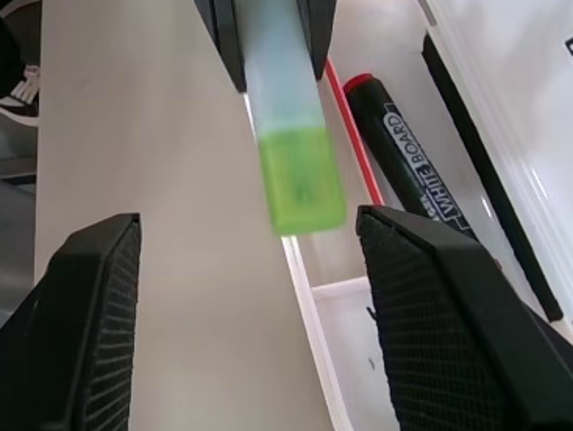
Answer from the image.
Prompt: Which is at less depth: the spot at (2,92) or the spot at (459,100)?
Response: the spot at (459,100)

